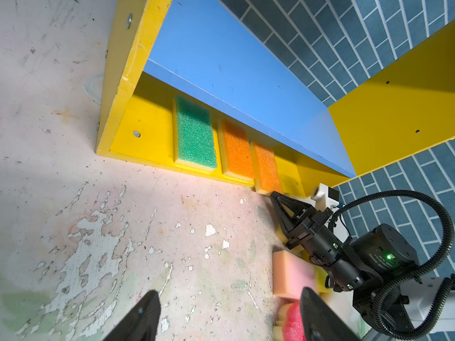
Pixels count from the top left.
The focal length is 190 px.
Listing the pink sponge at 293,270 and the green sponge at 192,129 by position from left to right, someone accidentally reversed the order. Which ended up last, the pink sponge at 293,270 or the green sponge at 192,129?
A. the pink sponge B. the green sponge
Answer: B
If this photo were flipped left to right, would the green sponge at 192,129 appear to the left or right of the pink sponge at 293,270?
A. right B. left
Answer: A
